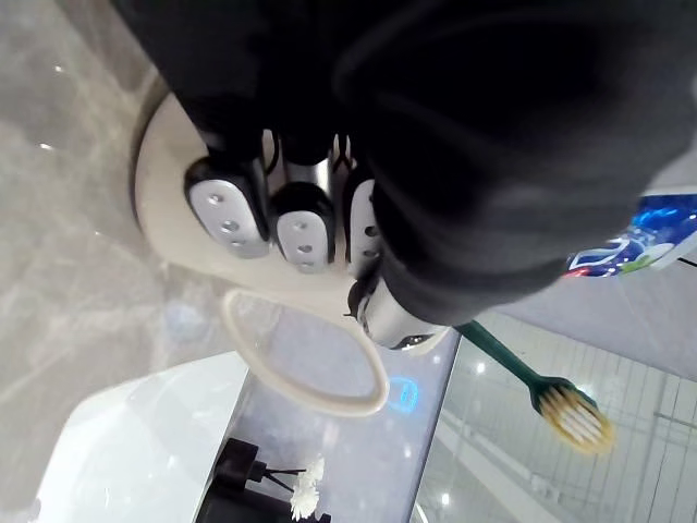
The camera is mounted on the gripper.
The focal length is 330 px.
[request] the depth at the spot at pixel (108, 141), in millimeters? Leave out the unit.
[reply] 130
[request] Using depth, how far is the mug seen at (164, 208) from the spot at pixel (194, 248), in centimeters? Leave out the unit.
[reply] 2.2
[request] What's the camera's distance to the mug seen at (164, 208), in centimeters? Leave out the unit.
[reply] 14.6
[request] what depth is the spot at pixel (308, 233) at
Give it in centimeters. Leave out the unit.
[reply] 10.5
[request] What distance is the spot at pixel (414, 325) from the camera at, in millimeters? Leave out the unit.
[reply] 98
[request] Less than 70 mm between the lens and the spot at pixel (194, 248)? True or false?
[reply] false
